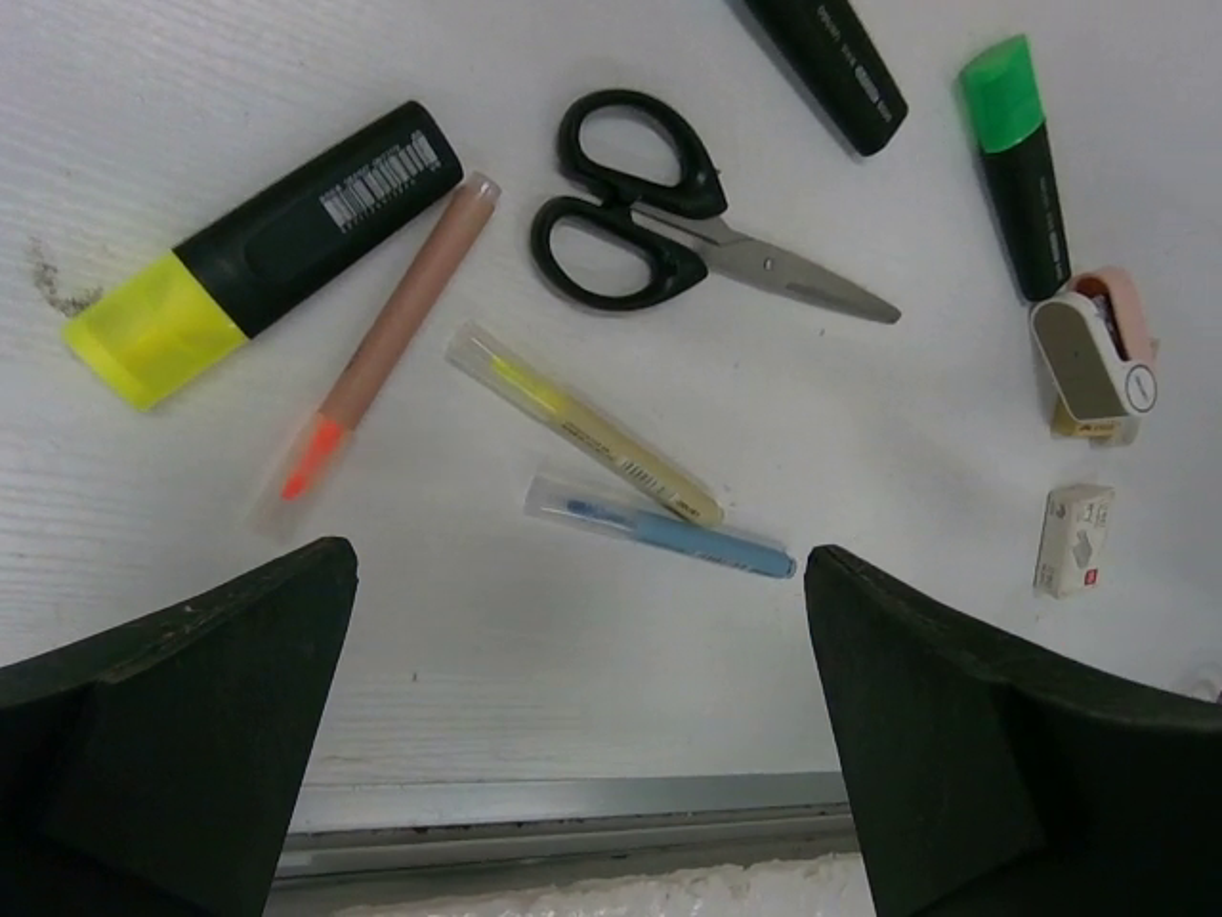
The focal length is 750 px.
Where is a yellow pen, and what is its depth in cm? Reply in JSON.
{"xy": [583, 426], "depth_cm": 24.2}
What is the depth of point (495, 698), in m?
0.27
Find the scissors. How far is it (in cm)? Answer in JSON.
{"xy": [659, 220], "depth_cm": 23.8}
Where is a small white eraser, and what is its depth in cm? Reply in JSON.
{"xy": [1074, 539], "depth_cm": 36.9}
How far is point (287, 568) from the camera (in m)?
0.12
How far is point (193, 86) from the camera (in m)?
0.18
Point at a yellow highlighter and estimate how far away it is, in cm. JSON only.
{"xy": [268, 249], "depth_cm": 18.3}
